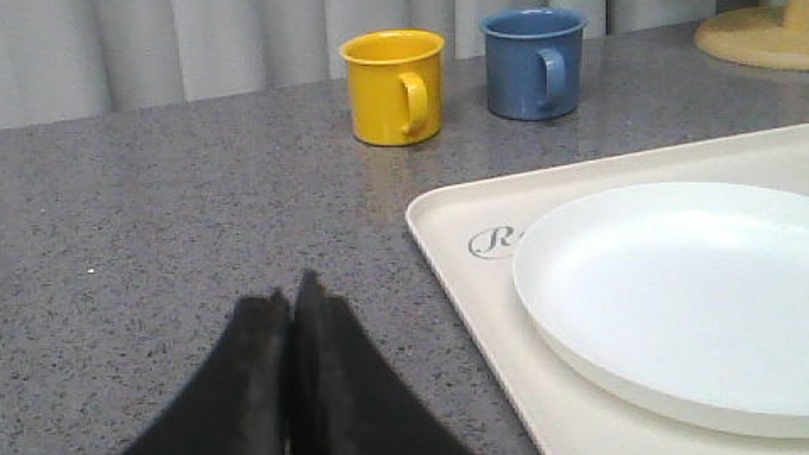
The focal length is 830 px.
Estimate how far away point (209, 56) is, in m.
0.757
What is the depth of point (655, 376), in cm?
35.7
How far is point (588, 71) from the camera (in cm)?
72.6
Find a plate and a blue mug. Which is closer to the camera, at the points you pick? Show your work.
Plate: pixel (684, 293), depth ≈ 40.8 cm
Blue mug: pixel (533, 44), depth ≈ 60.6 cm
Depths: 40.8 < 60.6
Answer: plate
